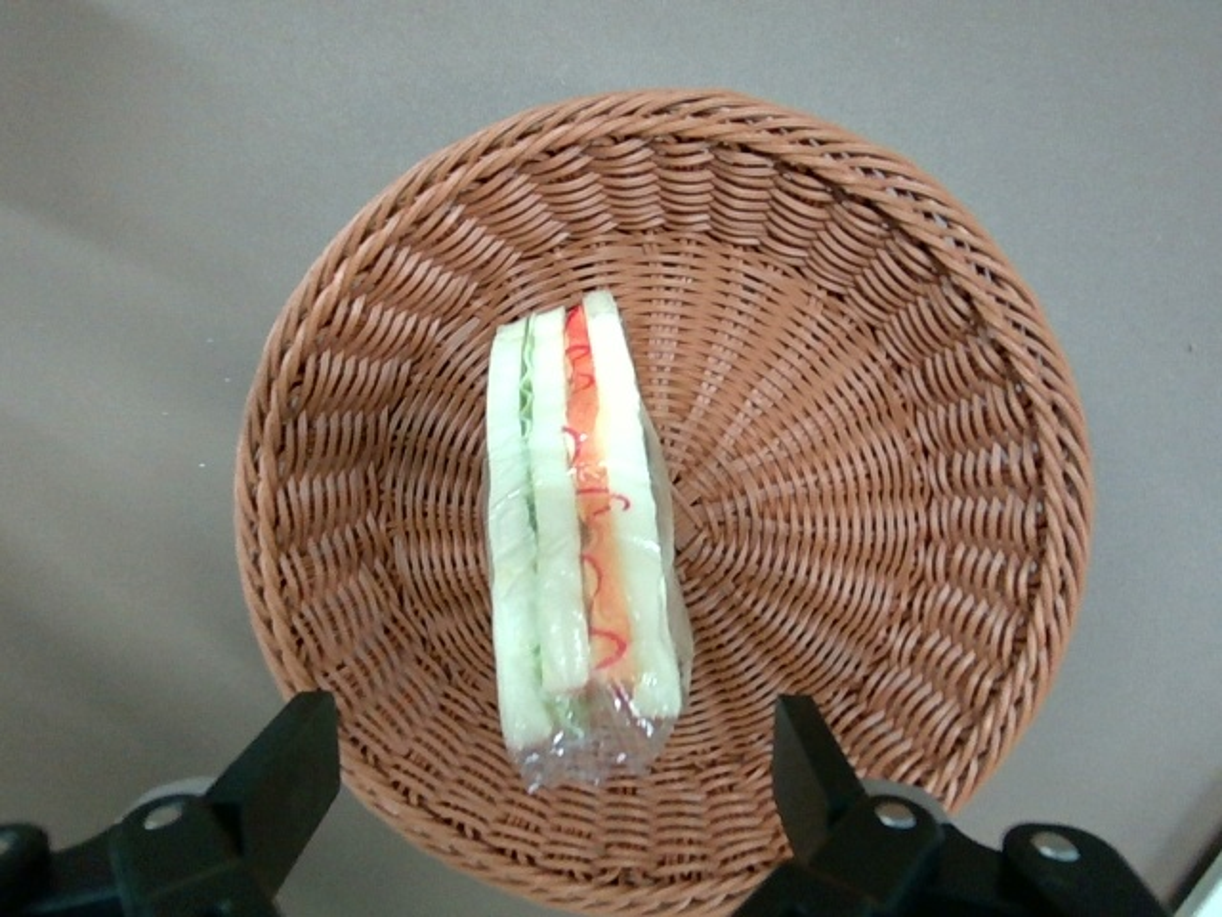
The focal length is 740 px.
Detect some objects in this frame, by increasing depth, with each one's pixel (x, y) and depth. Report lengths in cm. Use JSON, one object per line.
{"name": "wrapped sandwich", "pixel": [592, 635], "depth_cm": 19.3}
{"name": "brown wicker basket", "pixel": [871, 426], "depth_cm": 28.4}

